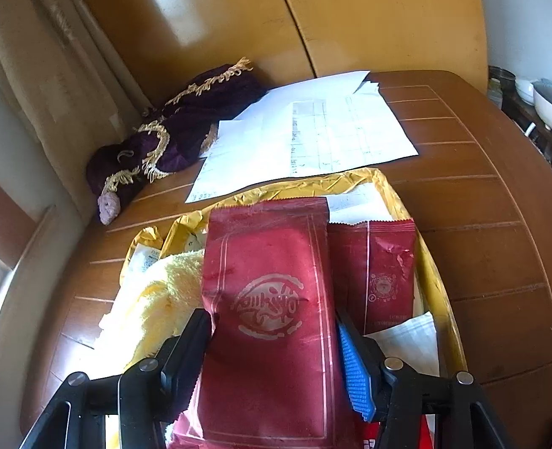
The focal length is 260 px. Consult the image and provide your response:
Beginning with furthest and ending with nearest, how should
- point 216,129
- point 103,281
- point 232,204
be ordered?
point 216,129, point 103,281, point 232,204

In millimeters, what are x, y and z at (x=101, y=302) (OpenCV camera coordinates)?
(-222, 95, 265)

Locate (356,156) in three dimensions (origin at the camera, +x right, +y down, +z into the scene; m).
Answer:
(0.091, -0.077, 0.277)

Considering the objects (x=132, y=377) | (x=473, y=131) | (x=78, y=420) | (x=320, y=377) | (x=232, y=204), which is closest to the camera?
(x=78, y=420)

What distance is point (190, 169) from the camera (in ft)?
1.287

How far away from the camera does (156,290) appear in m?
0.136

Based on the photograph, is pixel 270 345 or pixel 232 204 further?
pixel 232 204

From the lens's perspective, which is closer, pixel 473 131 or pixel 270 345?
pixel 270 345

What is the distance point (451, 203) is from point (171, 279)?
0.235 m

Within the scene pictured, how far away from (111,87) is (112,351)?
588 mm

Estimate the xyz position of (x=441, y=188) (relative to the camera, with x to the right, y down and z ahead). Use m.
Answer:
(0.159, -0.038, 0.212)

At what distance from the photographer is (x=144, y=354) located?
116mm

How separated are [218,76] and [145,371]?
20.04 inches

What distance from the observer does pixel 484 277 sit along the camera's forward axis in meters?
0.146

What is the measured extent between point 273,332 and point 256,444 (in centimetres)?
5.0

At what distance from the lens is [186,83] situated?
520mm

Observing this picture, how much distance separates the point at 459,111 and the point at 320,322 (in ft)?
1.226

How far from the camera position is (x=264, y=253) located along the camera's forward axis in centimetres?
13.0

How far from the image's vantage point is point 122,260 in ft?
0.991

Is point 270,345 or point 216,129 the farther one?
point 216,129

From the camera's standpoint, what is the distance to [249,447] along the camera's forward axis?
0.234 ft

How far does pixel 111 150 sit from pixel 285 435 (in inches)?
20.53

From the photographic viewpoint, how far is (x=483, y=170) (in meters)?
0.207
